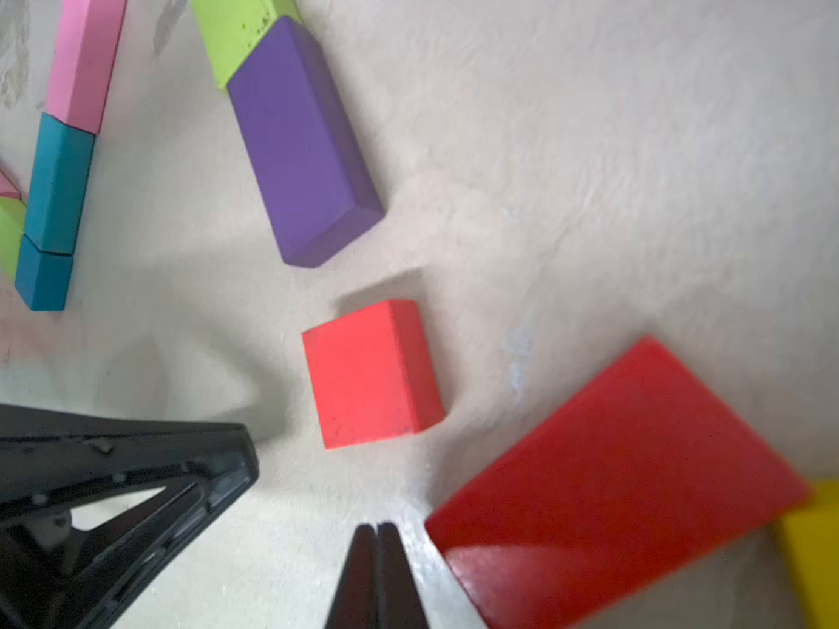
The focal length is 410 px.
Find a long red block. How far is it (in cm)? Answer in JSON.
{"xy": [615, 496], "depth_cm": 7.3}
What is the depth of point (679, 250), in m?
0.080
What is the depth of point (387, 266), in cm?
11.6
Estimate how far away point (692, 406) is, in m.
0.067
